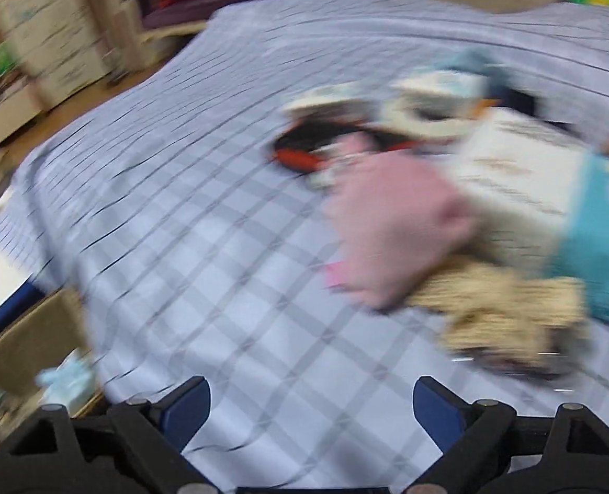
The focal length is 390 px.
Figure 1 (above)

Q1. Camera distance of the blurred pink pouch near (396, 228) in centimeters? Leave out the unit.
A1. 20.5

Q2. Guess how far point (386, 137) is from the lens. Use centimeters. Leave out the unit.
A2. 30.3

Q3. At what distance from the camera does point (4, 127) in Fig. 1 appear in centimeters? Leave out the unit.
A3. 196.3

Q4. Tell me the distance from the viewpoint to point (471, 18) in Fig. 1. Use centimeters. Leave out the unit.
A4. 49.1

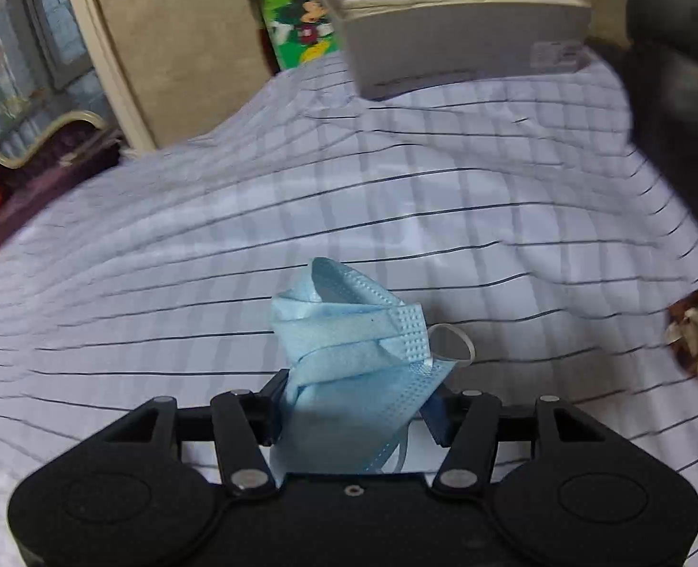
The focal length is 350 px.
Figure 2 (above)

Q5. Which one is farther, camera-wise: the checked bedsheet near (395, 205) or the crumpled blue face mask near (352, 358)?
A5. checked bedsheet

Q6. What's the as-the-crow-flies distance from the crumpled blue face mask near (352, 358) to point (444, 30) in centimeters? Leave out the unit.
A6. 37.3

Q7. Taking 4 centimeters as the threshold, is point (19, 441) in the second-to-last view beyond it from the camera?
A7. Yep.

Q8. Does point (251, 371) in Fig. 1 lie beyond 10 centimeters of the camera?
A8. Yep.

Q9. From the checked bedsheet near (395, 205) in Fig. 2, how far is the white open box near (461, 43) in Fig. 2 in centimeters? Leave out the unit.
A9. 22.9

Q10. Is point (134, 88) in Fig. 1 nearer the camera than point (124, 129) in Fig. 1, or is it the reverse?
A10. point (124, 129) in Fig. 1

